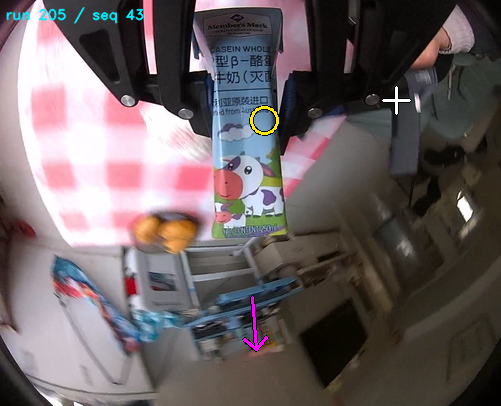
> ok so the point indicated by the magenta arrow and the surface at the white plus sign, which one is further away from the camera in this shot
the point indicated by the magenta arrow
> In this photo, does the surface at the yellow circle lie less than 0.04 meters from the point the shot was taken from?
no
